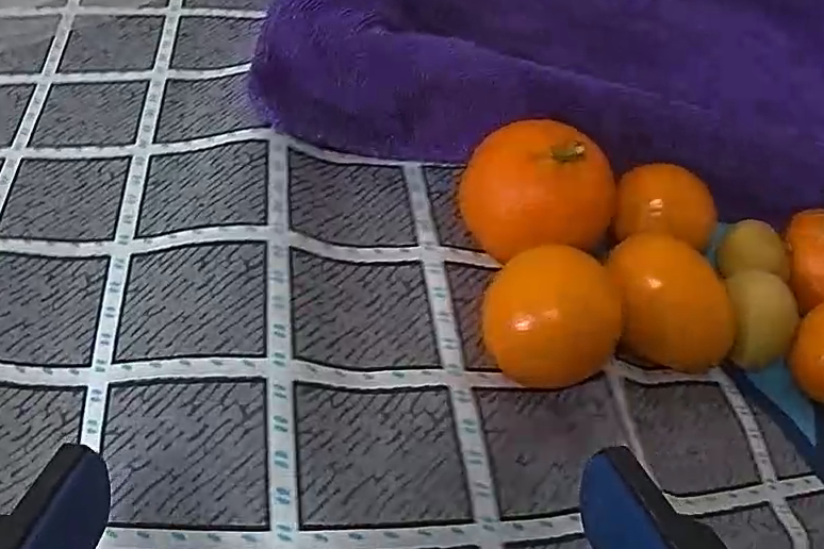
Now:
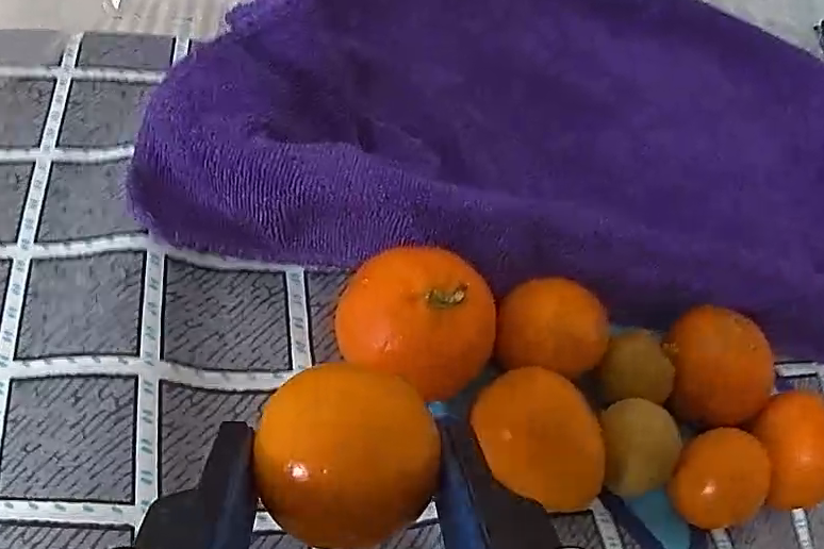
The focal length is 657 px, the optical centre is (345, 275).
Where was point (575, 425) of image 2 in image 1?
[703, 287]
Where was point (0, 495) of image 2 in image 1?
[118, 358]
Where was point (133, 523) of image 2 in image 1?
[266, 376]
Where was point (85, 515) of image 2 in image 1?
[214, 369]
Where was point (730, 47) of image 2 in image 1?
[784, 5]
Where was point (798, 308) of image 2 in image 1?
out of view
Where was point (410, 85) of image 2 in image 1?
[498, 25]
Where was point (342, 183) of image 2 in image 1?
[458, 66]
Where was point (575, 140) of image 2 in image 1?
[654, 74]
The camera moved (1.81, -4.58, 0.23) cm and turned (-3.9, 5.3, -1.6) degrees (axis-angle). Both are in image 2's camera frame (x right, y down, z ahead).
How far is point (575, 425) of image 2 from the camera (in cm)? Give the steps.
Same point in image 1: (703, 287)
Lens distortion: too large to triangulate
Depth ≈ 15.6 cm
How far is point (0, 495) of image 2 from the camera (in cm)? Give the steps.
Same point in image 1: (118, 358)
Lens distortion: too large to triangulate
Depth ≈ 13.9 cm
